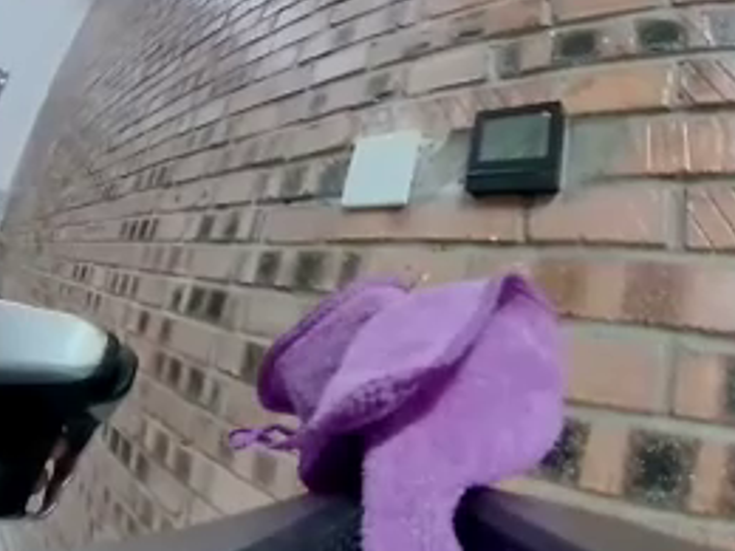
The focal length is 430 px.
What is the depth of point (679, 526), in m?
0.235
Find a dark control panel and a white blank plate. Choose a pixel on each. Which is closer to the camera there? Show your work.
Dark control panel: at (515, 145), depth ≈ 37.5 cm
White blank plate: at (383, 170), depth ≈ 46.8 cm
Depths: 37.5 < 46.8
Closer: dark control panel
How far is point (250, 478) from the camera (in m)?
0.476
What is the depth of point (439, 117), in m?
0.450
